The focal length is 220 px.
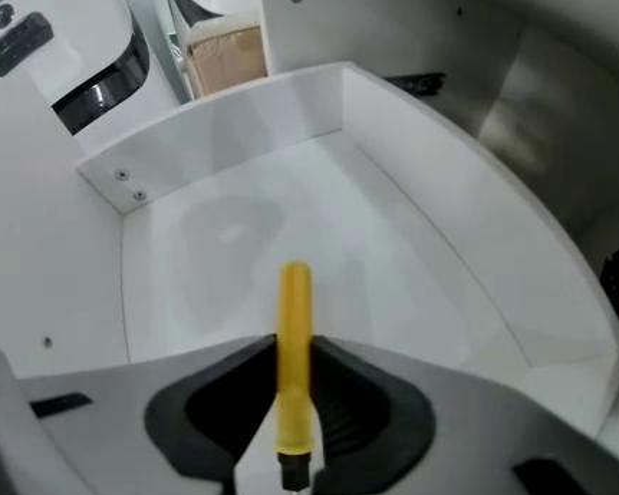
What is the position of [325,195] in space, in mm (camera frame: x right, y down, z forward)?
(14, -46, 189)

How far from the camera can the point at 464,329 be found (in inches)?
5.36

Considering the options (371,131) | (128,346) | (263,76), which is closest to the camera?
(128,346)

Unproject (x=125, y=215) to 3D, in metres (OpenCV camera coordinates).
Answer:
(-0.201, -0.031, 0.191)

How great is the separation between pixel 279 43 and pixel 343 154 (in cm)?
12.6

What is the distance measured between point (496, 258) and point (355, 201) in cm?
11.8

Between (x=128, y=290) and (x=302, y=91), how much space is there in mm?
248

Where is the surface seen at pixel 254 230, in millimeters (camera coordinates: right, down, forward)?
(-46, -14, 178)

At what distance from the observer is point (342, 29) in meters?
0.150

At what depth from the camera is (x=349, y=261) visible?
0.535 ft

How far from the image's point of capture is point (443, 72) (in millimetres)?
208

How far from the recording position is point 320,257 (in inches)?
6.52

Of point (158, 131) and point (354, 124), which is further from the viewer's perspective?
point (354, 124)

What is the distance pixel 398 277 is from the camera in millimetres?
156

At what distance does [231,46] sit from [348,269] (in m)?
0.309

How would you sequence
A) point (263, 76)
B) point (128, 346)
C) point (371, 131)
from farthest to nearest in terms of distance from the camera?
1. point (263, 76)
2. point (371, 131)
3. point (128, 346)

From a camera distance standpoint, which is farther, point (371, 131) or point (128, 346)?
point (371, 131)

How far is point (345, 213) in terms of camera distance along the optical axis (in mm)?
181

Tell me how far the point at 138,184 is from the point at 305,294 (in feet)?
0.645

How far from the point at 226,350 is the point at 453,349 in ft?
0.480

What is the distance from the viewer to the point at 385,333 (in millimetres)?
141

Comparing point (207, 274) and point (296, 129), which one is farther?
point (296, 129)

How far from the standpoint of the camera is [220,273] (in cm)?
16.4
